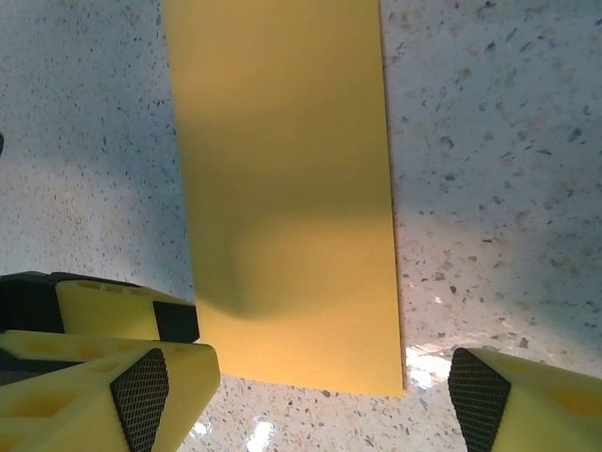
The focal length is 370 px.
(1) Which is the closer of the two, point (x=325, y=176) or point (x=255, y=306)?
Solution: I'd say point (x=325, y=176).
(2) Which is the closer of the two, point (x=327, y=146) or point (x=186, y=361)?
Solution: I'd say point (x=186, y=361).
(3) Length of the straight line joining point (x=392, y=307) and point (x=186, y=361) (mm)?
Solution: Around 71 millimetres, point to point.
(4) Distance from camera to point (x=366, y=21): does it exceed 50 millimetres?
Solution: Yes.
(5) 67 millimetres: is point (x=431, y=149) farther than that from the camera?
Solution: Yes.
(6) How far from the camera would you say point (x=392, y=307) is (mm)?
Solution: Point (x=392, y=307) sits about 131 millimetres away.
